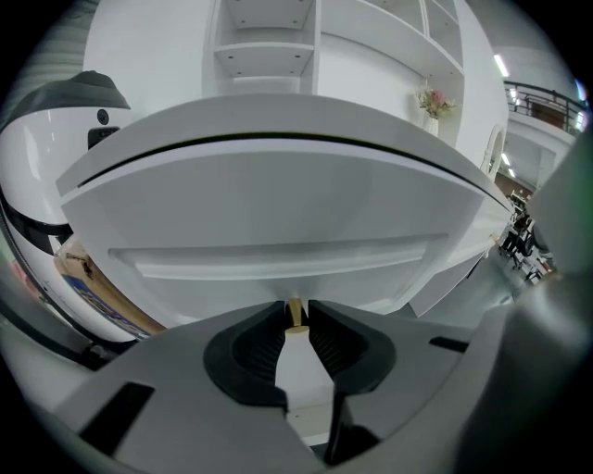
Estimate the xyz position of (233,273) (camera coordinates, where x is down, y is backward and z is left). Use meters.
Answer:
(0.027, -0.094, 0.045)

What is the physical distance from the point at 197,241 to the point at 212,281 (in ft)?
0.132

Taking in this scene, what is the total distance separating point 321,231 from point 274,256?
0.035 m

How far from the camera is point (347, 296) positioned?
0.403 feet

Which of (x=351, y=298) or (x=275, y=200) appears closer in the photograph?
(x=275, y=200)

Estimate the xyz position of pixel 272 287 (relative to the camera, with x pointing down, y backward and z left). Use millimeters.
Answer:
(40, -104, 18)

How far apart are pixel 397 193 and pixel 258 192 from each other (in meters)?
0.069

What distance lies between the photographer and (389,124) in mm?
46

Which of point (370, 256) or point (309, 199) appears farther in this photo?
point (370, 256)

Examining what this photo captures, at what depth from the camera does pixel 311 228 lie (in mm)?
79

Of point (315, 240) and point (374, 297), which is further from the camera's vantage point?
point (374, 297)

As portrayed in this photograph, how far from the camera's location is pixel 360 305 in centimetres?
13.7

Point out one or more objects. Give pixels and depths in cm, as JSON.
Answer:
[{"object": "brass knob", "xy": [294, 313], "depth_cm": 10.2}]

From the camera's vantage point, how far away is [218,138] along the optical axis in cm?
4.9

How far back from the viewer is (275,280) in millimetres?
100

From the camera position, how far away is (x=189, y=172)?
52 mm

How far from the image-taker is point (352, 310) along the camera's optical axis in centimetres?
7.5

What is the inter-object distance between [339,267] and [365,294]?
0.058 metres
